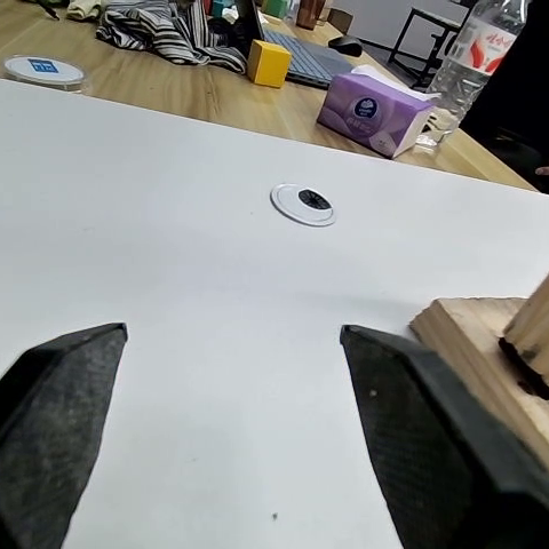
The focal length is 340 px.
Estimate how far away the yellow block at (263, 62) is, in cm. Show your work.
Real size ≈ 5.9 cm
Edge pixels: (249, 59), (287, 69)
Size in the image = √((287 − 249)² + (69 − 59)²) = 39 px
Distance from the camera = focal length × real size ÷ size in the image = 340 × 5.9 ÷ 39 = 51.4 cm
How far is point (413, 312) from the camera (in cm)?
24.3
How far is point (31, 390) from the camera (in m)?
0.061
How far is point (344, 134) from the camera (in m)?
0.461
